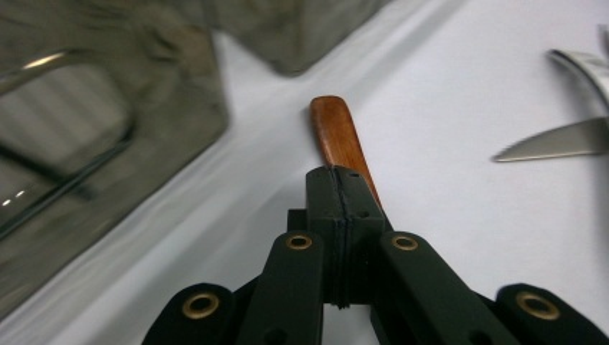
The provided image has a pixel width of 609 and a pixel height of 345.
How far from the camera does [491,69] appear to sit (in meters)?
0.154

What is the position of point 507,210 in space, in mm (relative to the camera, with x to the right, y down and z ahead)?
(80, 15, 121)

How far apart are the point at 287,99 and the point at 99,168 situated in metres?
0.078

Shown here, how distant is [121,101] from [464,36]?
0.166m

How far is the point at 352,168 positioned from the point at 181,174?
0.212ft

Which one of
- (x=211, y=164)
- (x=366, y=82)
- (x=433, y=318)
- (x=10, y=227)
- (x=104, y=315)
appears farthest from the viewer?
(x=366, y=82)

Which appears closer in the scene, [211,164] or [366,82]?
[211,164]

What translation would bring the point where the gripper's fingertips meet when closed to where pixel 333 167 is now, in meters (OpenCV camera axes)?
(0.000, -0.009, -0.015)

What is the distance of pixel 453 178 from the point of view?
12.6cm

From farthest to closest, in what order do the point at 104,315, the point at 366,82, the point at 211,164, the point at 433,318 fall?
the point at 366,82, the point at 211,164, the point at 104,315, the point at 433,318

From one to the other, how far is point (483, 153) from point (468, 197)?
2.3cm

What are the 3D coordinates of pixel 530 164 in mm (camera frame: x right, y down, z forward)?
(96, -3, 132)

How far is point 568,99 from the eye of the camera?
0.149 metres

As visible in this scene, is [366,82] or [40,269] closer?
[40,269]

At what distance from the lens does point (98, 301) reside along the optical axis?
97mm

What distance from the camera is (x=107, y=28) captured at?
0.061 meters

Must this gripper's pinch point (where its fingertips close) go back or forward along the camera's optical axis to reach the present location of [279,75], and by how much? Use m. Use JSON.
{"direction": "forward", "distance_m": 0.028}

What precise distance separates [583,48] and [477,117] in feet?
0.286

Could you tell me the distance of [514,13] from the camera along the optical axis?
0.175 m

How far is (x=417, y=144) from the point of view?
0.432ft

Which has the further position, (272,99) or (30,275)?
(272,99)

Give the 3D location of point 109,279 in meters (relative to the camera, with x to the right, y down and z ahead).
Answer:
(-0.063, 0.035, 0.100)

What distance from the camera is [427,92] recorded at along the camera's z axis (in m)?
0.145

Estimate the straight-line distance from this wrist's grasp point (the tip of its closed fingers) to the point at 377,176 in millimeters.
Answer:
22

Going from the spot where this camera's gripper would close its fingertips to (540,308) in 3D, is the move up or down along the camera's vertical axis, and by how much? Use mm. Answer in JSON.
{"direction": "down", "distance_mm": 17}

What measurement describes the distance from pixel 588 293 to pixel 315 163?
0.352ft

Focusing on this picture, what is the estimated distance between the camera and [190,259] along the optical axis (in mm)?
105
